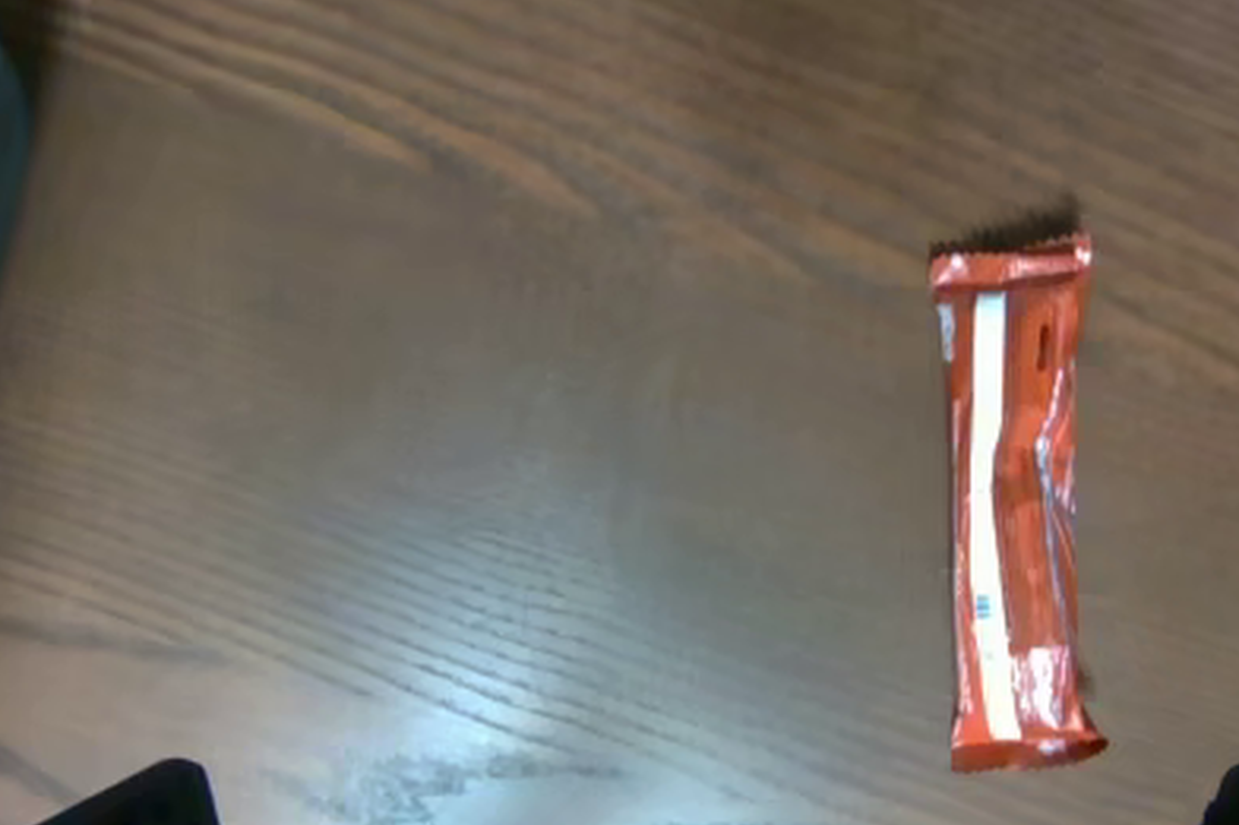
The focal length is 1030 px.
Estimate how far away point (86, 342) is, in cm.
34.8
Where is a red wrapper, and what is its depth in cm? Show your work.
Location: (1009, 295)
Edges: (1009, 254), (1032, 766)
Apparent size = √((1032 − 1009)² + (766 − 254)²) = 513 px
True size ≈ 17.8 cm
Distance from the camera = focal length × true size / apparent size = 1030 × 17.8 / 513 = 35.7 cm
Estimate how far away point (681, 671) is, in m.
0.36
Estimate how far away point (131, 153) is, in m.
0.34
